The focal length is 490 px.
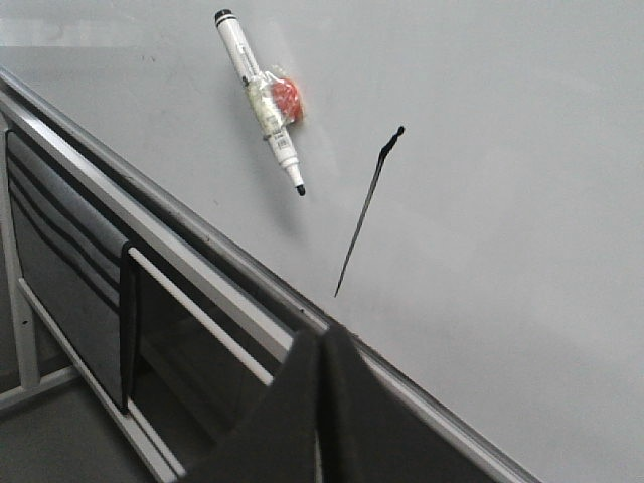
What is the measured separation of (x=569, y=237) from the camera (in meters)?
0.23

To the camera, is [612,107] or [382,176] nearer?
[612,107]

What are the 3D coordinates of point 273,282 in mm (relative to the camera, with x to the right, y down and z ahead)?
(-43, 41, 398)

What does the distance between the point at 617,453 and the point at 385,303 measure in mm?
144

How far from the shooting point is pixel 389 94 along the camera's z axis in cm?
28.3

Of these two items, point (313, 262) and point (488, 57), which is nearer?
point (488, 57)

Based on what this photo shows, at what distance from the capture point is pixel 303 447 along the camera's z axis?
6.9 cm

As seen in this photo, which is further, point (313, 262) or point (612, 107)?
point (313, 262)

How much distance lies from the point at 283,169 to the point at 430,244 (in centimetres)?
11.1

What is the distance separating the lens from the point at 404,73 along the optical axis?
0.897 ft

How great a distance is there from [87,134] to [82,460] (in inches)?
32.39

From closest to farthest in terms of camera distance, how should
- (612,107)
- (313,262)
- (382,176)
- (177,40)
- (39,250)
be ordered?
(612,107) → (382,176) → (313,262) → (177,40) → (39,250)

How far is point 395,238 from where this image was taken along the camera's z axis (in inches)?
11.97

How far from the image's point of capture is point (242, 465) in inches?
2.51

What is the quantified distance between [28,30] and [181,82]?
0.36 metres

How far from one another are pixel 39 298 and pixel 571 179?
0.95 meters

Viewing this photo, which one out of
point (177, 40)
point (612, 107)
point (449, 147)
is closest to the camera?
point (612, 107)

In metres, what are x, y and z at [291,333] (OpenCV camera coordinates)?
(-0.029, 0.085, 0.407)

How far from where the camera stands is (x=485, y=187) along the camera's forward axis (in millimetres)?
255

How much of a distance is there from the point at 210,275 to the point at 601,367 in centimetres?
33.5

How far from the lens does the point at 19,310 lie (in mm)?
1048

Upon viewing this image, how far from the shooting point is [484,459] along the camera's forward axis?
0.29 meters

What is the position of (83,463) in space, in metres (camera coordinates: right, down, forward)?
(-0.526, 0.503, 1.076)
